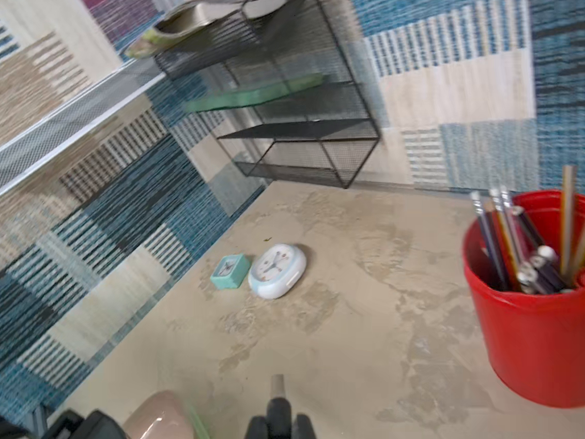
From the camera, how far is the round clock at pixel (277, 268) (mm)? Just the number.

619

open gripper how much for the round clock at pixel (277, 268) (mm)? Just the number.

105

